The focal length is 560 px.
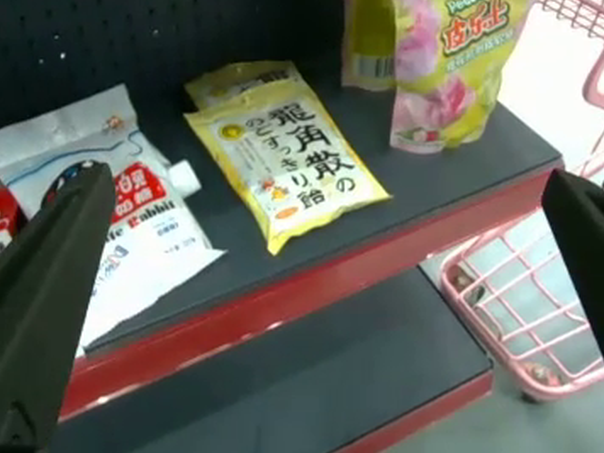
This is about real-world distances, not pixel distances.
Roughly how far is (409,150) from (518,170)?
114 millimetres

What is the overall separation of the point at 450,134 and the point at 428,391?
16.97 inches

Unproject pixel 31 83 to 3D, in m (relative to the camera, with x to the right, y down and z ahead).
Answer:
(-0.278, -0.145, 0.560)

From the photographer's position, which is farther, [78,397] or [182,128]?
[182,128]

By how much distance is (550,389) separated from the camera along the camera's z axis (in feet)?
2.793

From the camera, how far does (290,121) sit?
57.6cm

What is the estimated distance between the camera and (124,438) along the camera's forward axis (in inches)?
30.39

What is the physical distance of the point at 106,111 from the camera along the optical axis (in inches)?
21.01

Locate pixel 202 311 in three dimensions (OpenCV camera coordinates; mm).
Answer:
(-85, 71, 468)

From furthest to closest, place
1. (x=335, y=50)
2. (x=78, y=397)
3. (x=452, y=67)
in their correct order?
(x=335, y=50) > (x=452, y=67) > (x=78, y=397)

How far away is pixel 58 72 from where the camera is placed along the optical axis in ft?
1.851

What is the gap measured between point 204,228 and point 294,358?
0.408 m

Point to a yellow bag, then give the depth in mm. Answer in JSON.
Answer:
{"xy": [284, 151], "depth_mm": 546}

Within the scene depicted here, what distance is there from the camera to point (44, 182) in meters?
0.483

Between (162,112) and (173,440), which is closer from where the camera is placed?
(162,112)

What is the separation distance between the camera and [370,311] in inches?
36.16

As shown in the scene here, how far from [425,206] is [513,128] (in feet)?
0.547

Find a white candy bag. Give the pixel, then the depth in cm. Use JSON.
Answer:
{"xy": [150, 248], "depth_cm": 46.9}

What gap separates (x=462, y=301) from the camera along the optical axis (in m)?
0.924
